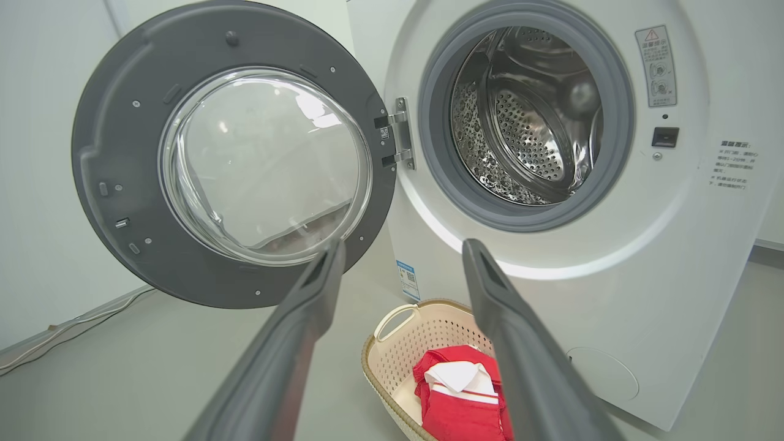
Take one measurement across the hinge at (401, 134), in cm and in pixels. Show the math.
Real span ≈ 11.7 cm
Edge pixels: (397, 98), (405, 162)
Span in pixels = sqrt((405 - 397)^2 + (162 - 98)^2) = 64 px
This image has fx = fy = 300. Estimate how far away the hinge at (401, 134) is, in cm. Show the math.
Distance from the camera = focal length * real span / span in pixels = 300 * 11.7 / 64 = 54.8 cm
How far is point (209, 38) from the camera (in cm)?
36.3
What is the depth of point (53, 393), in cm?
74.8
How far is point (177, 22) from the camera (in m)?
0.343
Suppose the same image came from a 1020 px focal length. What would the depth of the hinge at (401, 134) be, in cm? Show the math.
Distance from the camera = focal length * real span / span in pixels = 1020 * 11.7 / 64 = 186.5 cm
